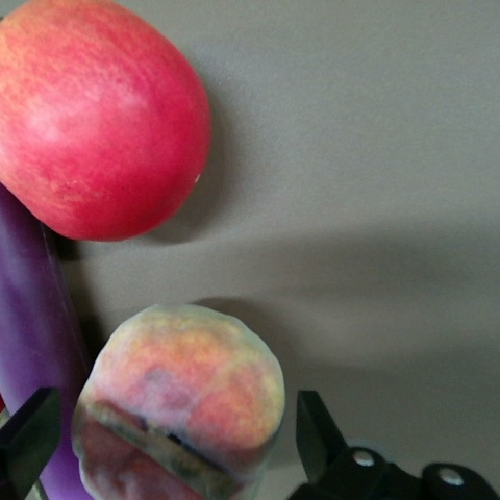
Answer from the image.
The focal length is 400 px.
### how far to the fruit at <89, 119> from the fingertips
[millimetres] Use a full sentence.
The fruit at <89, 119> sits 112 mm from the gripper's fingertips.

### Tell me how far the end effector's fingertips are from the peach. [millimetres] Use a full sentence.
The peach sits 46 mm from the gripper's fingertips.

